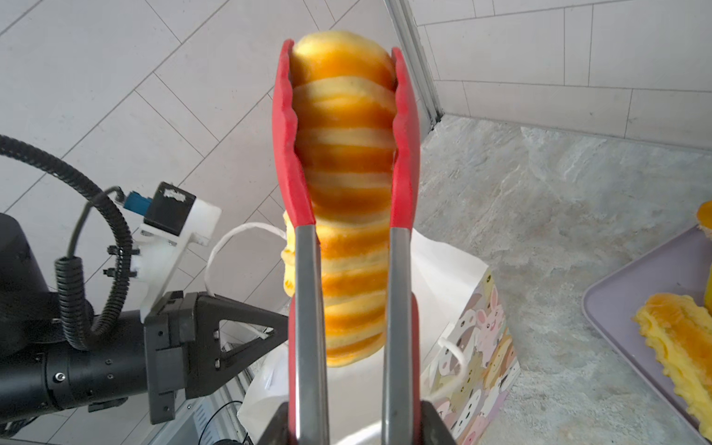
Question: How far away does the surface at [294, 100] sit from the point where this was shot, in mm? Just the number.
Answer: 114

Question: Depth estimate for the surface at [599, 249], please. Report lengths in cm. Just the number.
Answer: 44.3

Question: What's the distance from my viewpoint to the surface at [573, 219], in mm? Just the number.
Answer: 486

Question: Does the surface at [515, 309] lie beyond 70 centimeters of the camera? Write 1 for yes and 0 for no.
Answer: 0

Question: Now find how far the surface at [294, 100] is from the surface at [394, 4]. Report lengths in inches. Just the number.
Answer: 26.7

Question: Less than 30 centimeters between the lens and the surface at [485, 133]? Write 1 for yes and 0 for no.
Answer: 0

